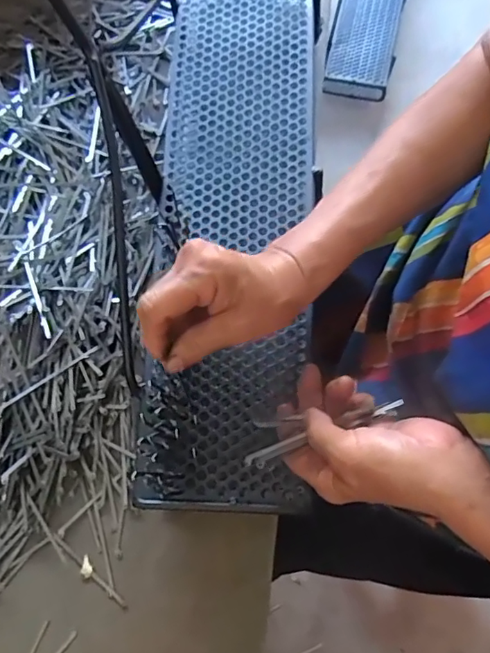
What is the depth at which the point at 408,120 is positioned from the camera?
0.36 metres

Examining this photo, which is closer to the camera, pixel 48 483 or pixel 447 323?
pixel 447 323

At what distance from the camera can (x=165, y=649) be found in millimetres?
430

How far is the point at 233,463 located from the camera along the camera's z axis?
40.0cm

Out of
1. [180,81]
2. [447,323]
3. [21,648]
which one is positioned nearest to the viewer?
[447,323]

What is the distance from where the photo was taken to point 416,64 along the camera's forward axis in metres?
1.22

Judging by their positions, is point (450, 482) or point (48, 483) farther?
point (48, 483)

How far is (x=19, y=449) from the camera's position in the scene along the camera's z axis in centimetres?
45.2

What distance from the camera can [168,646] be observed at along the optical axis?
43.1 cm

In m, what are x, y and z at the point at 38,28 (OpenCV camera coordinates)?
(-0.252, -0.360, 0.630)

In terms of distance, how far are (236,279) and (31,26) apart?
1.761ft

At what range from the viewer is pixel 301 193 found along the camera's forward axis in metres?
0.47

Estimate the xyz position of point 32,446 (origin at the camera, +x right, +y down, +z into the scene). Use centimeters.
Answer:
(-19.6, 11.1, 45.1)

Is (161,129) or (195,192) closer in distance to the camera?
(195,192)

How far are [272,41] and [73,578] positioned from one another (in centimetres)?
55.9

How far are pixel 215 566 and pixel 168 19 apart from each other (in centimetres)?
62.5

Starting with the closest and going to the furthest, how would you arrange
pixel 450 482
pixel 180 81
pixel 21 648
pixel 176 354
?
pixel 450 482 → pixel 176 354 → pixel 21 648 → pixel 180 81

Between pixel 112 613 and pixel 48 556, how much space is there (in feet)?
0.26

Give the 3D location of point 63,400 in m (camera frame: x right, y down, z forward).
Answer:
(-0.174, 0.072, 0.473)

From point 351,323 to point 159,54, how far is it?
399 mm

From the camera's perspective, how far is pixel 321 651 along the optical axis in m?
0.90

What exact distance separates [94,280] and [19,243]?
0.09 meters

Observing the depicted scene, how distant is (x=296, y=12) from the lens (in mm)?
537
